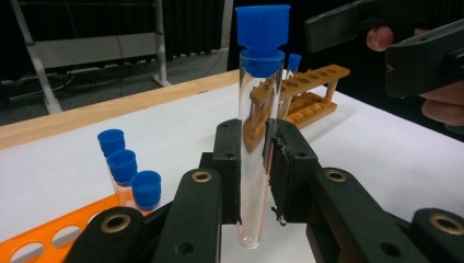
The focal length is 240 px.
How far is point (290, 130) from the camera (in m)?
0.092
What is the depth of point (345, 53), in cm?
94.7
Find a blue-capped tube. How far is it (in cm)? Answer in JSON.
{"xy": [262, 19], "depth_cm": 5.8}
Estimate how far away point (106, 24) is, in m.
1.771
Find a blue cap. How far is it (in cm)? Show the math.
Position in the image: (146, 182)
Endpoints: (146, 171), (146, 209)
Size in the image = 209 − 171 = 38 px
Real size ≈ 2.2 cm
Distance from the camera = focal length × real size / size in the image = 240 × 2.2 / 38 = 13.9 cm
